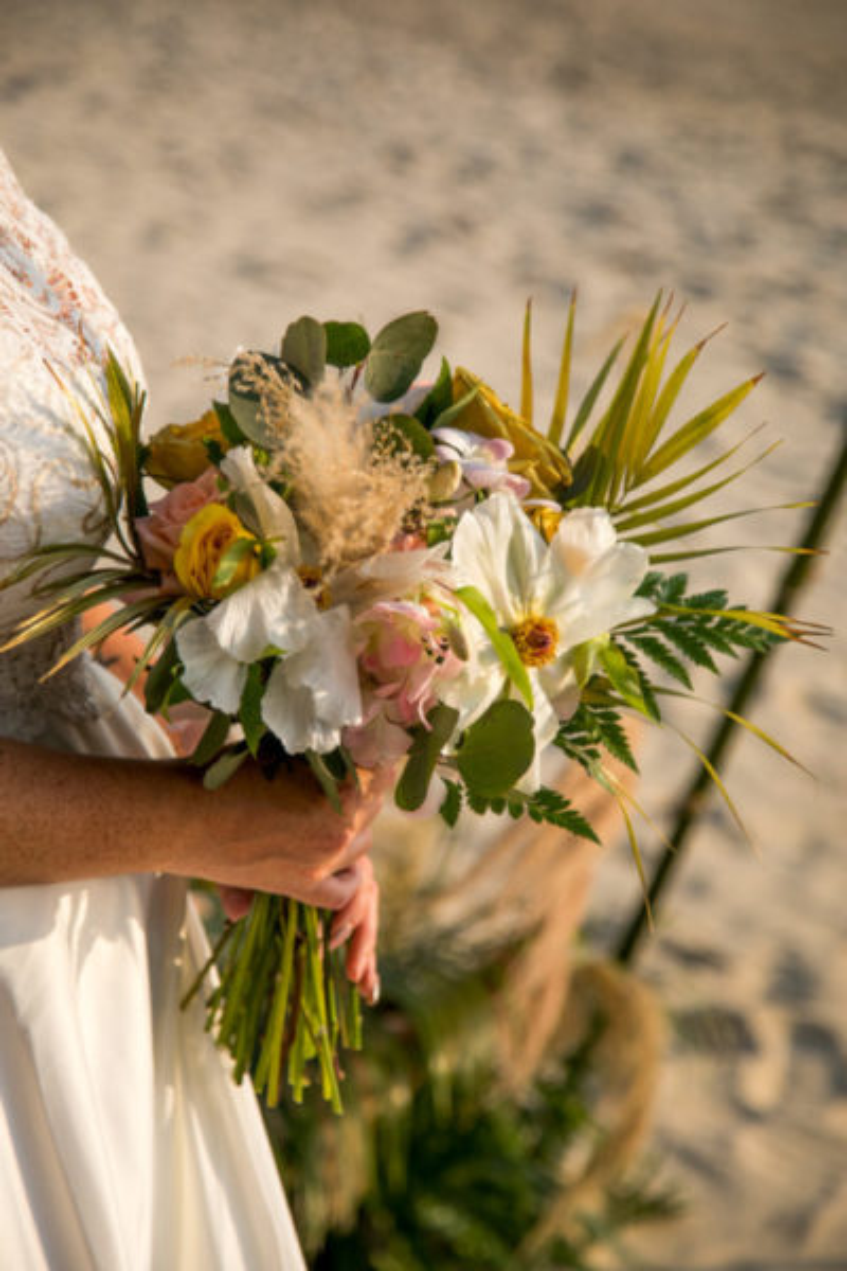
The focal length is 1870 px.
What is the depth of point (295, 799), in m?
0.976
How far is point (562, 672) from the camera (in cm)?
91.8
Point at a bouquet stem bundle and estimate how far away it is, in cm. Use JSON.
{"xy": [280, 998], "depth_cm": 105.1}
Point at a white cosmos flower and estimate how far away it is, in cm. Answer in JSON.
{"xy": [541, 604], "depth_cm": 91.0}
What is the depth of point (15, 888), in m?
0.974
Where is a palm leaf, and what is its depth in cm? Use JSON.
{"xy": [619, 420], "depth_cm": 96.0}
